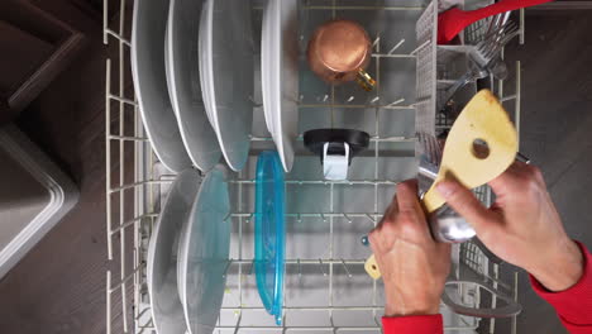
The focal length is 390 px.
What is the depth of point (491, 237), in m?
0.570
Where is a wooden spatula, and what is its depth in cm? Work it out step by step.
Position in the image: (471, 151)
Endpoints: (375, 277), (504, 110)
Apparent size = sqrt((504 - 375)^2 + (277 - 110)^2) = 211 px
Actual size ≈ 25.5 cm
Distance from the camera = focal length * actual size / apparent size = 390 * 25.5 / 211 = 47.1 cm
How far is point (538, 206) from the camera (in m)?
0.578
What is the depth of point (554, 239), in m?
0.603
